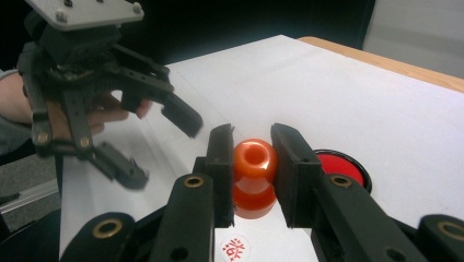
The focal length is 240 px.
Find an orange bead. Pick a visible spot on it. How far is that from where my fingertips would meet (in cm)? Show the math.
Where the fingertips would meet: pixel (250, 148), depth ~ 11.2 cm
Orange bead: pixel (255, 155), depth ~ 9.3 cm
Forward = object depth - fingertip depth = 9.3 - 11.2 = -1.9 cm
Right of the fingertips ~ 0.1 cm
Down from the fingertips ~ 0.1 cm
Total distance = sqrt(forward**2 + right**2 + down**2) = sqrt((-1.9)**2 + 0.1**2 + 0.1**2) = 1.9 cm
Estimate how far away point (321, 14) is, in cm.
115.3
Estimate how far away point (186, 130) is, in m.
0.212
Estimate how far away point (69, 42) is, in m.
0.144
